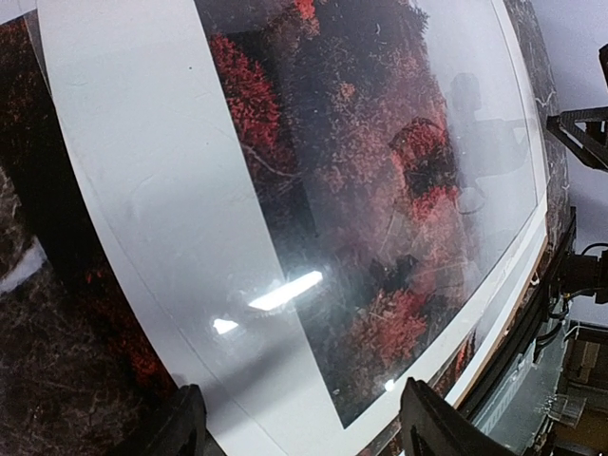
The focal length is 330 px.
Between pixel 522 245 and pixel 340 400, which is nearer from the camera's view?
pixel 340 400

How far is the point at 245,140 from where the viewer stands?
0.102 meters

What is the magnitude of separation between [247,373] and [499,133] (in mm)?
246

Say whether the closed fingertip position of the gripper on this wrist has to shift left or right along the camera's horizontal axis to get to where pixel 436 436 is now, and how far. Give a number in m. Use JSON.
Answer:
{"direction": "right", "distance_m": 0.031}

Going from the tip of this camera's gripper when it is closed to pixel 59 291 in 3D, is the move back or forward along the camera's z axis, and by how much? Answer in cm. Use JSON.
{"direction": "back", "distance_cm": 1.8}

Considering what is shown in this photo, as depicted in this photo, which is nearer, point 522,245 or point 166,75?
point 166,75

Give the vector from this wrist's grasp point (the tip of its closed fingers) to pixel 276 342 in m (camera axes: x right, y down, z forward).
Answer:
(-0.009, -0.013, 0.021)

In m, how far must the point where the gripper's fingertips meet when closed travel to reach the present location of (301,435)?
0.046

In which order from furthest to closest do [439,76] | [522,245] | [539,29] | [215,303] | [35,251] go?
1. [539,29]
2. [522,245]
3. [439,76]
4. [215,303]
5. [35,251]

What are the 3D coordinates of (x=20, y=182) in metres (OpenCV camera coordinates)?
(-0.075, -0.013, 0.066)

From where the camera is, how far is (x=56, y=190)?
72 millimetres

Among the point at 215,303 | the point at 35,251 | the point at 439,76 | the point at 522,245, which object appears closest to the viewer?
the point at 35,251

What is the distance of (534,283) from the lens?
12.32 inches

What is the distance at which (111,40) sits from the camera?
2.97 inches

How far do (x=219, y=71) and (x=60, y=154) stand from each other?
2.19 inches

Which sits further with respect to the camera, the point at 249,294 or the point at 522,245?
the point at 522,245

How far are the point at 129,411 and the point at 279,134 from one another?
0.107 meters

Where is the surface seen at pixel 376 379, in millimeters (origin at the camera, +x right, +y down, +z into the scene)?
(40, 74, 146)

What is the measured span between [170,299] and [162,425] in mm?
38

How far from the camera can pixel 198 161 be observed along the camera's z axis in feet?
0.310

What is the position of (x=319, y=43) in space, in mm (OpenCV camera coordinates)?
(10, -75, 116)

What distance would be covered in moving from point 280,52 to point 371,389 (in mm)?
153

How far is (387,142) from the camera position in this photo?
140mm

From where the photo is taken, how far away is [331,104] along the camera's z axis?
121 mm

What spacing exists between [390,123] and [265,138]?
0.220 feet

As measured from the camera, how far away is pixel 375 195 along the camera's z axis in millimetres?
137

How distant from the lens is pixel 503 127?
22.3 centimetres
